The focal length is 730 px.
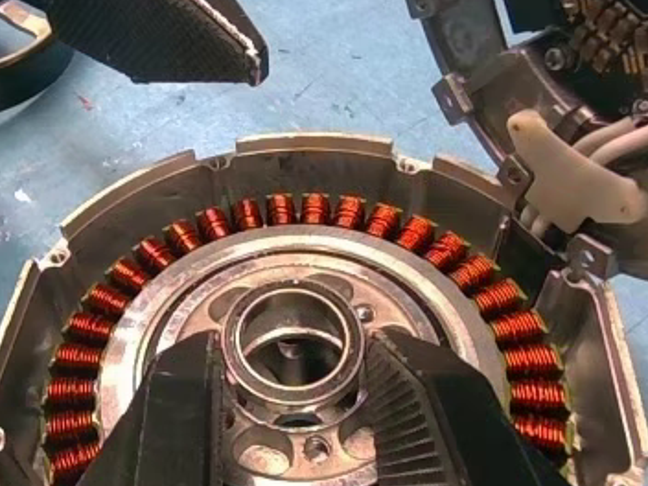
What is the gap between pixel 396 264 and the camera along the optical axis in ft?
0.413

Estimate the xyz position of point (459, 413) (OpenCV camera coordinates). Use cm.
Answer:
(1.4, 1.8, 7.8)

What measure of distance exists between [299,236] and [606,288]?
49mm

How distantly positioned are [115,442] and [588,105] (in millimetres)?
82

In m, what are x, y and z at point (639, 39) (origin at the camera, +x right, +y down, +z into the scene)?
(0.039, -0.026, 0.100)

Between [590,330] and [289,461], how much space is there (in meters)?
0.050

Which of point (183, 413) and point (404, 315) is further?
point (404, 315)

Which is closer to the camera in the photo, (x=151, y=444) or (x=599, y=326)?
(x=151, y=444)

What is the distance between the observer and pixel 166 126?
0.194 metres

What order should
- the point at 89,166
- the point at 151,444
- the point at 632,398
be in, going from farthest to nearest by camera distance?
the point at 89,166 > the point at 632,398 > the point at 151,444

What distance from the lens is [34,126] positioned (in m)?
0.195

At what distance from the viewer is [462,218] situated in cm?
13.5

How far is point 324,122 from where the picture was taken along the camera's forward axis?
0.635 ft

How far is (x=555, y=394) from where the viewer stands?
111mm

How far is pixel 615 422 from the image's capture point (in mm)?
105

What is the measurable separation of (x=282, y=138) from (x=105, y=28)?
0.124 feet

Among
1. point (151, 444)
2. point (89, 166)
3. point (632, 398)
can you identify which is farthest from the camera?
point (89, 166)

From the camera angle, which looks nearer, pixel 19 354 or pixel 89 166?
pixel 19 354

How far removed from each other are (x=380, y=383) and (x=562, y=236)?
4.4cm

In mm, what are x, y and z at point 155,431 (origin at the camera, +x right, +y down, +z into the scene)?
(-17, 19, 71)

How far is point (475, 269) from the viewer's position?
0.414ft

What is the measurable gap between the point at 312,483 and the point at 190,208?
0.061 metres

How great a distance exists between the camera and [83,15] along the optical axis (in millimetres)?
128
